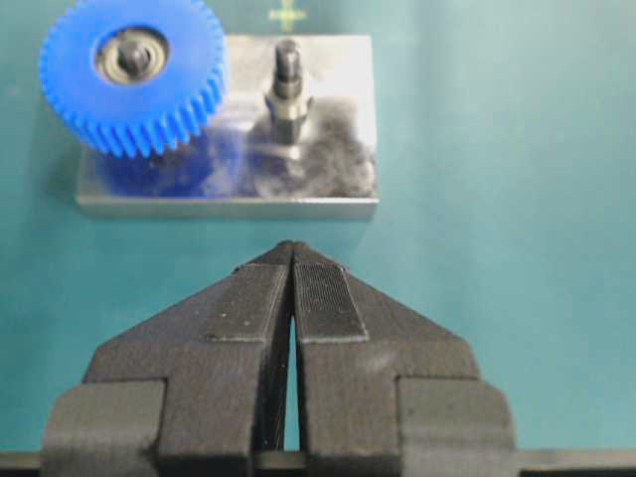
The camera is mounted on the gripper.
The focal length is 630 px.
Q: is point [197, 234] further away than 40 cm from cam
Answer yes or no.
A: no
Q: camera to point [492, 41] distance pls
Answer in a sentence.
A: The camera sees point [492, 41] at a depth of 36.8 cm.
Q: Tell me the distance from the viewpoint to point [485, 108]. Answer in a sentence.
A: The distance between the camera and point [485, 108] comes out to 35.1 cm.
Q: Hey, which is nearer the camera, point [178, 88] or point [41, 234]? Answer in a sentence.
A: Of the two, point [178, 88] and point [41, 234], the one nearest the camera is point [178, 88].
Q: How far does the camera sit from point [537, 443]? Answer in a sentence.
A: The photo places point [537, 443] at a depth of 28.7 cm.
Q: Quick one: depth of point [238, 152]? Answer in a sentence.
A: Point [238, 152] sits 31.5 cm from the camera.
